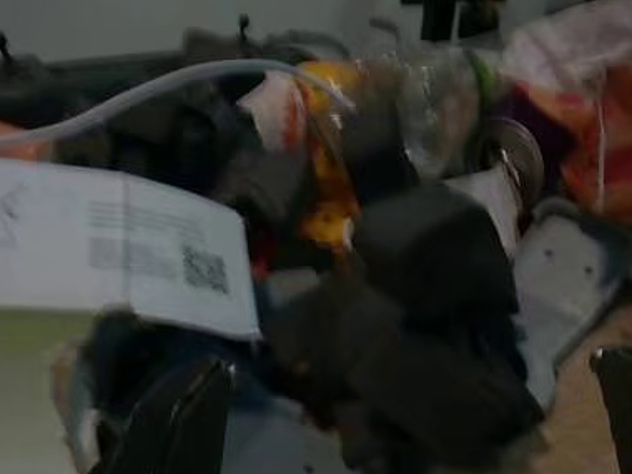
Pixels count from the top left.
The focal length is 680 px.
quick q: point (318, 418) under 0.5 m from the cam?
yes

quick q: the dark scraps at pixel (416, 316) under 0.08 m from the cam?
no

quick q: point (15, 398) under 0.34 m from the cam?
yes

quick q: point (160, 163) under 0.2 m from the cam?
no

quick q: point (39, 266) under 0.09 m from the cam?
no

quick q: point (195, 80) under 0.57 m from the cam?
yes

